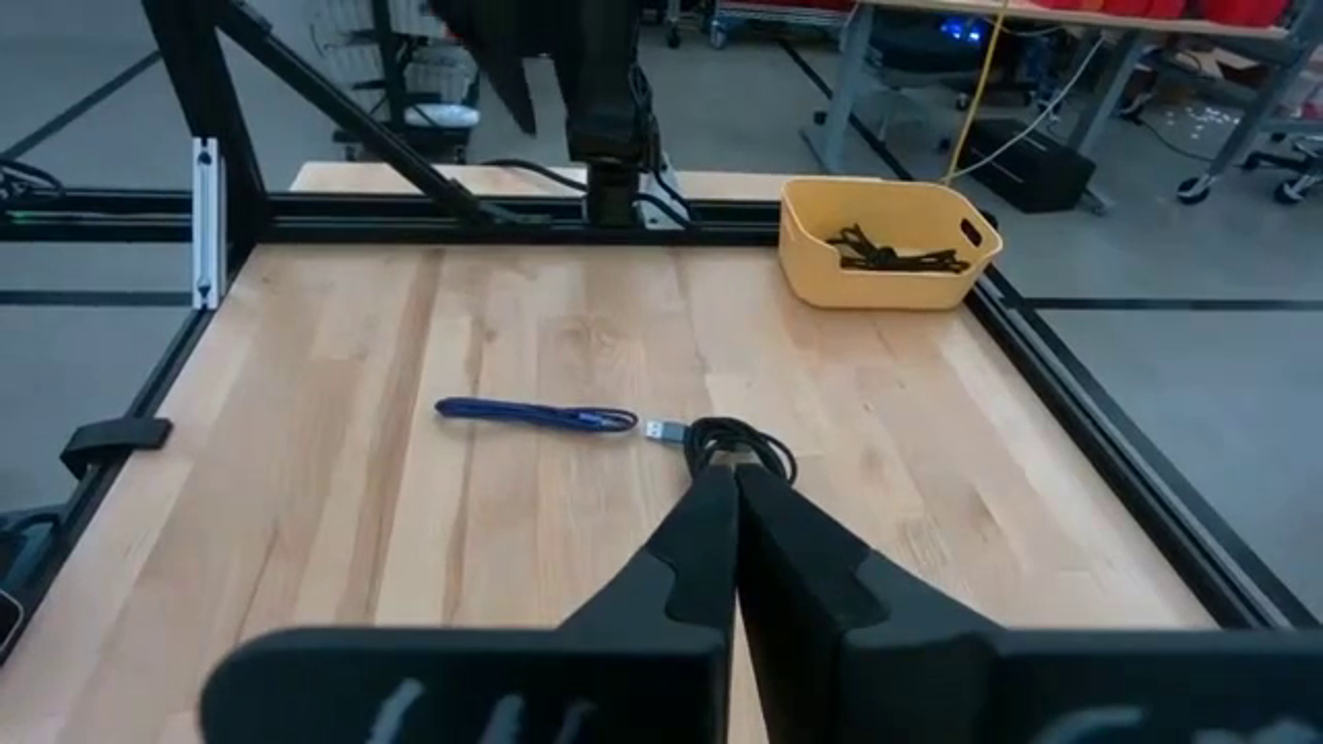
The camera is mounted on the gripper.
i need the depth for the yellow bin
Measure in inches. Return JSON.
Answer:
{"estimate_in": 28.3}
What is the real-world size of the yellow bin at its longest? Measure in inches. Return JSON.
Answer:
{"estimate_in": 8.3}
